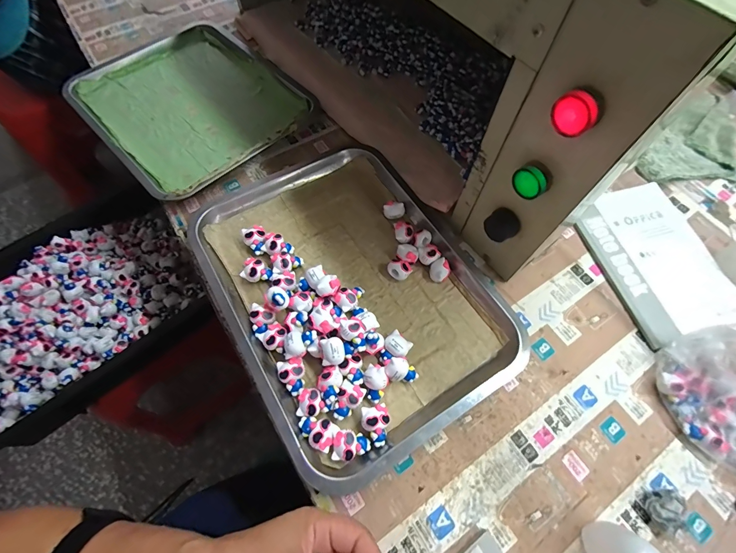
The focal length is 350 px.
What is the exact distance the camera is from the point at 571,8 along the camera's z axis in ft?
0.69

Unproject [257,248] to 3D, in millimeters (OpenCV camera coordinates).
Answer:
(-127, -32, 402)

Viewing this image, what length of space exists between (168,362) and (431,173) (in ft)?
1.77

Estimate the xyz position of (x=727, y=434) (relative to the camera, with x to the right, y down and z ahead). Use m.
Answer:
(0.337, 0.148, 0.328)

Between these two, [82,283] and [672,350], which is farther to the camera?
[82,283]

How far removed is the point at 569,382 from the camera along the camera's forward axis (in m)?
0.36

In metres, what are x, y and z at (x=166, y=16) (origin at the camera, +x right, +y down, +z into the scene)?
(-0.370, -0.477, 0.642)

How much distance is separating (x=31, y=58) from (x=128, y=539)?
108.0cm

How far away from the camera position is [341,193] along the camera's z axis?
45.5 cm

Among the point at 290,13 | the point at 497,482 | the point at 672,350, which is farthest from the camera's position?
the point at 290,13

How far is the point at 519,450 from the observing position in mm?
335

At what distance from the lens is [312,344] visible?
1.123ft

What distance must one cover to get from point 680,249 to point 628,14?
355 millimetres

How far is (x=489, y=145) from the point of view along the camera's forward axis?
32.0cm

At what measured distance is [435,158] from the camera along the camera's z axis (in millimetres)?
471

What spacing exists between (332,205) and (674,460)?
44.6 centimetres

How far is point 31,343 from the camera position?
51.8 cm

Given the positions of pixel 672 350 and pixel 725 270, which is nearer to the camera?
pixel 672 350

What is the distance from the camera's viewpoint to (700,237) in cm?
44.0

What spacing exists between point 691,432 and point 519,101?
1.148 feet

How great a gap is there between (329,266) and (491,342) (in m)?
0.20

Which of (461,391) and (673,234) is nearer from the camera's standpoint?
(461,391)

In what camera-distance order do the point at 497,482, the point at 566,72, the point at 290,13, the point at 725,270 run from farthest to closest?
the point at 290,13
the point at 725,270
the point at 497,482
the point at 566,72
